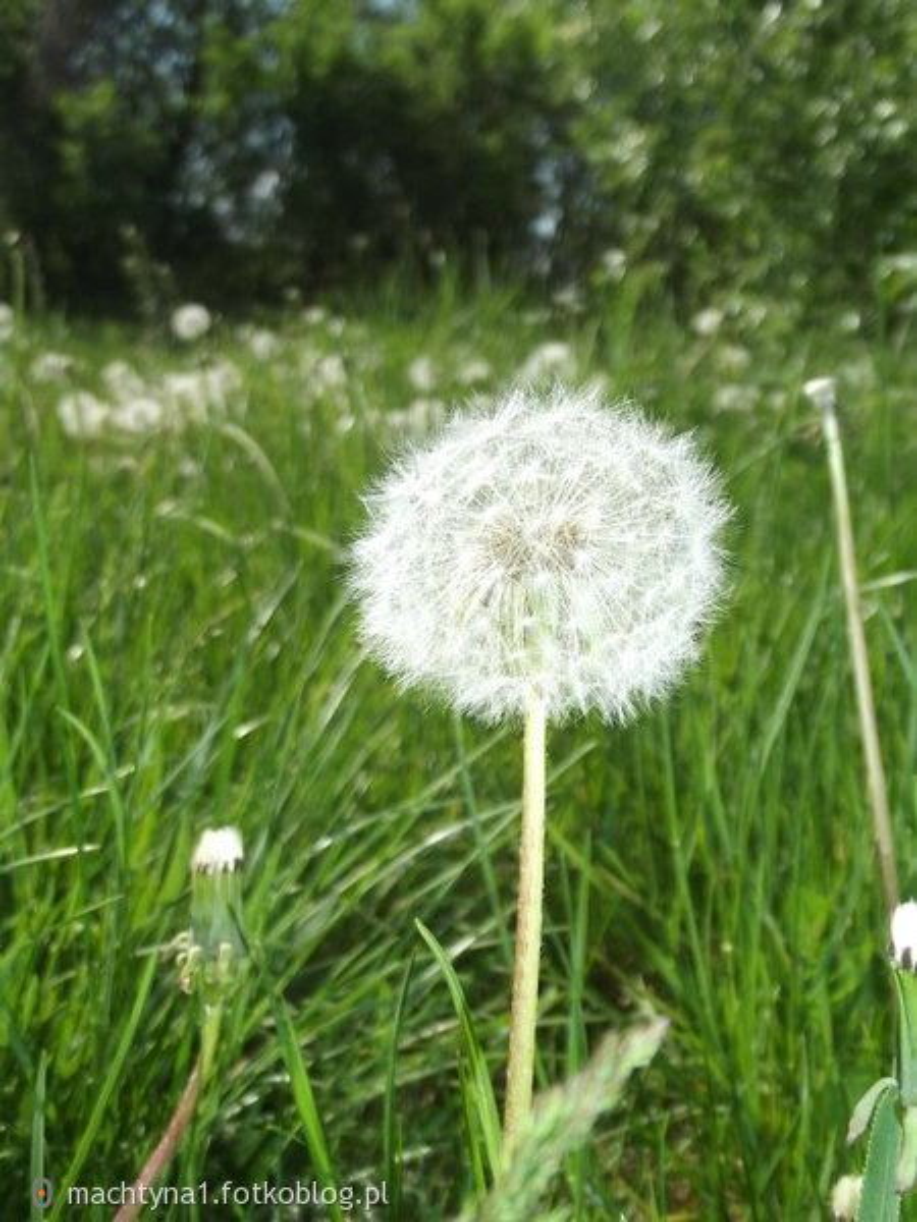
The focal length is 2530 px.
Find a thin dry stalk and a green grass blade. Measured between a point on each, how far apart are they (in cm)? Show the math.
Thin dry stalk: at (860, 656), depth: about 43.7 cm
Green grass blade: at (471, 1058), depth: about 35.2 cm
Gap across the image: about 8.7 cm
Depth gap = 43.7 - 35.2 = 8.5 cm
Straight-line distance = sqrt(gap across the image^2 + depth gap^2) = sqrt(8.7^2 + 8.5^2) = 12.2 cm
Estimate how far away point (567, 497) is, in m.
0.36
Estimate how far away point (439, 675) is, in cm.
35.5
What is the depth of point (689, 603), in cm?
36.2
